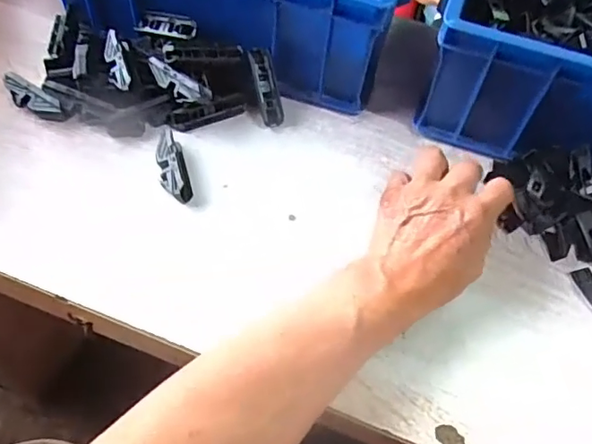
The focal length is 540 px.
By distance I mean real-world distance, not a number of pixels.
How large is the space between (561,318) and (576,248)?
0.233 ft

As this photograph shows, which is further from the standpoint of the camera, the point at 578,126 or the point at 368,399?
the point at 578,126

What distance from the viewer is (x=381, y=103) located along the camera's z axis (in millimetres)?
566

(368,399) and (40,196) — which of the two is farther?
(40,196)

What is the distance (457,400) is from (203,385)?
7.28 inches

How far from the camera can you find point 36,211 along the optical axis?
0.45 meters

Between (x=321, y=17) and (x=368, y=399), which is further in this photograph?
(x=321, y=17)

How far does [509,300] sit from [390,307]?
12.0 centimetres

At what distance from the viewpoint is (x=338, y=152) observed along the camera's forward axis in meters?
0.51

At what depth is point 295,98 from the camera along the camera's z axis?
1.749 ft

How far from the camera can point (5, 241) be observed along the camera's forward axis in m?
0.42

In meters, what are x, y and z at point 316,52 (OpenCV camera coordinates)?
(0.019, -0.153, 0.485)

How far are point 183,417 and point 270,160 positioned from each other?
0.897 feet

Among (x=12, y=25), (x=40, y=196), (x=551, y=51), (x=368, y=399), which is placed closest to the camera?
(x=368, y=399)

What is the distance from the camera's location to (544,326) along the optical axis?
16.28 inches

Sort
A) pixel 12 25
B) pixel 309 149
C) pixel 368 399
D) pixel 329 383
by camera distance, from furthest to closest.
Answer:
pixel 12 25, pixel 309 149, pixel 368 399, pixel 329 383

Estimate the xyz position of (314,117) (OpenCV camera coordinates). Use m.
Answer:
(0.018, -0.102, 0.530)

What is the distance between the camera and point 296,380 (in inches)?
12.56

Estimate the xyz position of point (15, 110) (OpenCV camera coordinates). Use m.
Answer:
(-0.261, -0.104, 0.503)

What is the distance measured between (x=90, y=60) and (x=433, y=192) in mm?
338

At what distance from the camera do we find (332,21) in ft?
1.50

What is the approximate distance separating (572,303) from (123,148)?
0.41 metres

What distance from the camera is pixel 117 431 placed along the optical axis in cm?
27.8
